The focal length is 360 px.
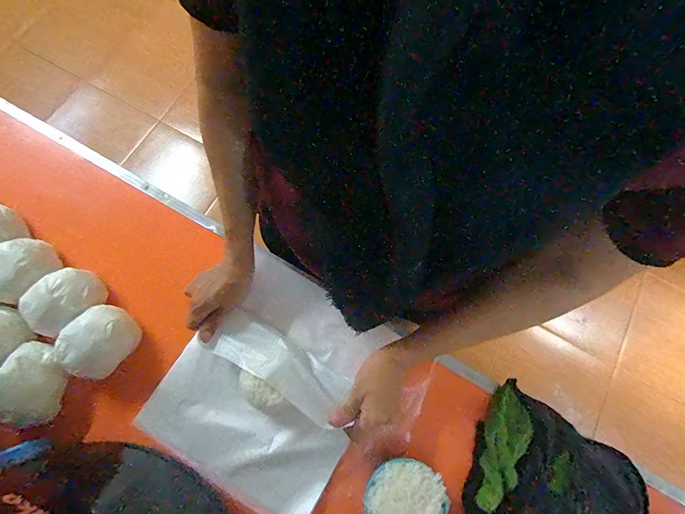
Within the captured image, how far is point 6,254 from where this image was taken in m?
0.449

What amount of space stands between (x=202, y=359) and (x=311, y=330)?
14.9cm

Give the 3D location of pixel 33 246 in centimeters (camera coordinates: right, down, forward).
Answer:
(-41.0, -1.4, 47.4)

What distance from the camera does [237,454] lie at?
0.441 meters

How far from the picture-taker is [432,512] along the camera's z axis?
38.9cm

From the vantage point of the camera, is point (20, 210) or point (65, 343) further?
point (20, 210)

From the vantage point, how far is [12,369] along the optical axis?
16.43 inches

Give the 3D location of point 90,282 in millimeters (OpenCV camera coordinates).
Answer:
(-330, 34, 468)

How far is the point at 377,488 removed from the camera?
0.403 meters

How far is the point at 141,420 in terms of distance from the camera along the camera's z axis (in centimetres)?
43.9

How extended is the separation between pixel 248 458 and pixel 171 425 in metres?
0.105

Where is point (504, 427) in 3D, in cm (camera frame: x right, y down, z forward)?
(21.0, 22.1, 46.3)

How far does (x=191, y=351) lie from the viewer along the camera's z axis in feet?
1.568

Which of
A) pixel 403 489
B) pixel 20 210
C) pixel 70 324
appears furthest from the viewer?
pixel 20 210

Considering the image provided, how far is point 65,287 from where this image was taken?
17.65 inches

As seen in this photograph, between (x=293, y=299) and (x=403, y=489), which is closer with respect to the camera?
(x=403, y=489)

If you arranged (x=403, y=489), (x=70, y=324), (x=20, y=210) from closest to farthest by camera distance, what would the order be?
(x=403, y=489), (x=70, y=324), (x=20, y=210)

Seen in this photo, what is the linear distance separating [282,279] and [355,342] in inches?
5.13

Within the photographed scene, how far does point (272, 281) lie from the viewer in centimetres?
48.5

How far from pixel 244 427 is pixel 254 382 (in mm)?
75

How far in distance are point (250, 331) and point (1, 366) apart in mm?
284

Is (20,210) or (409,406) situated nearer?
(409,406)

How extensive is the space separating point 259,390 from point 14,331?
1.025 ft
